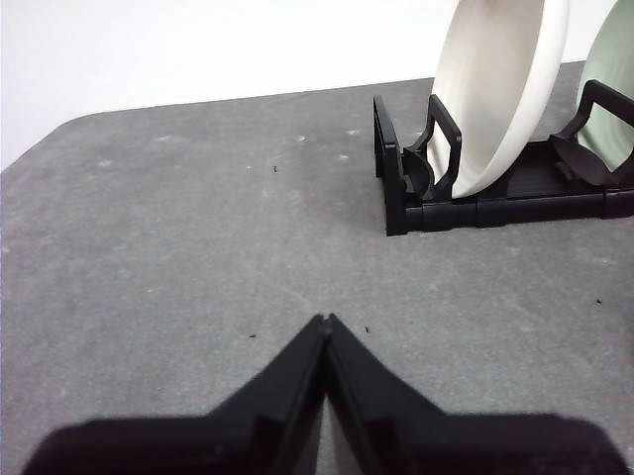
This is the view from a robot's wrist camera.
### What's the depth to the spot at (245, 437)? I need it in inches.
~2.1 inches.

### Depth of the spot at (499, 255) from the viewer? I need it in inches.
~12.9 inches.

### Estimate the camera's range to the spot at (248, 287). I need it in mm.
~324 millimeters.

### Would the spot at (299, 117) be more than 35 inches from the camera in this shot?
No.

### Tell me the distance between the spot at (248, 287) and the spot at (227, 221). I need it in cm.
~9.8 centimeters.

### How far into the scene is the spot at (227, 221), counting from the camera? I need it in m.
~0.402 meters.

